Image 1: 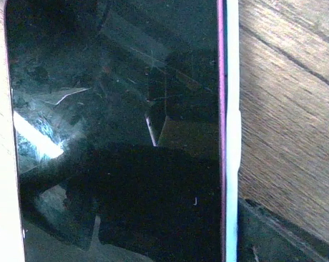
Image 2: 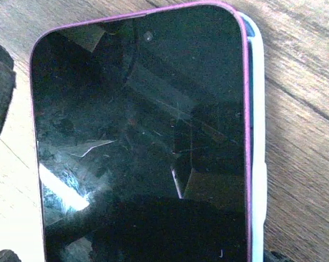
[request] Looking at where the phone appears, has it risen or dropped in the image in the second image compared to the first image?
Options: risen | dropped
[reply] dropped
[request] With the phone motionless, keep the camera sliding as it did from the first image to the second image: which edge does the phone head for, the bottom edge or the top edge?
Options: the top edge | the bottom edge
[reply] the bottom edge
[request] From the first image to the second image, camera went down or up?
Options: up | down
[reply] up
